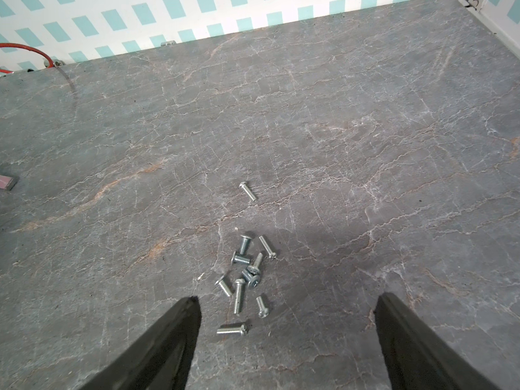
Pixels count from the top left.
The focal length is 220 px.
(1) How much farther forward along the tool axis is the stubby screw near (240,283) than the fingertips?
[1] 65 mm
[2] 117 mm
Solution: [1]
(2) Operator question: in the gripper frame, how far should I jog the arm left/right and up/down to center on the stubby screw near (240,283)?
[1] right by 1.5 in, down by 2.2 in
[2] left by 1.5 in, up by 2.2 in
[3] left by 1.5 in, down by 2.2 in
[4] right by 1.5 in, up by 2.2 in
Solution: [3]
